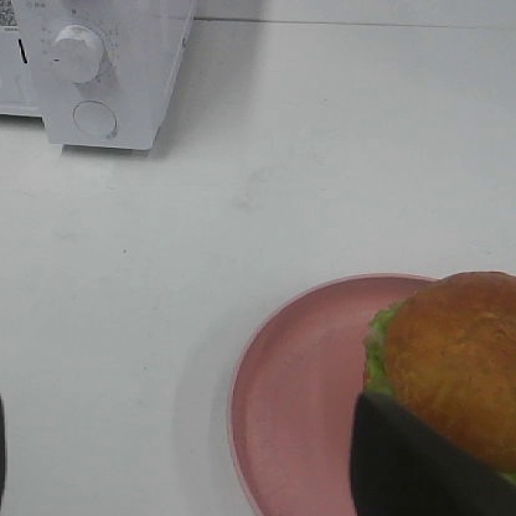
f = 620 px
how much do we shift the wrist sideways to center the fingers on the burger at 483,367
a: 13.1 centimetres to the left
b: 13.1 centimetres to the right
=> b
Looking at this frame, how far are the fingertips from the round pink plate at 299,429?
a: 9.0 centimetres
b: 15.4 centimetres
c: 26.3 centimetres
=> c
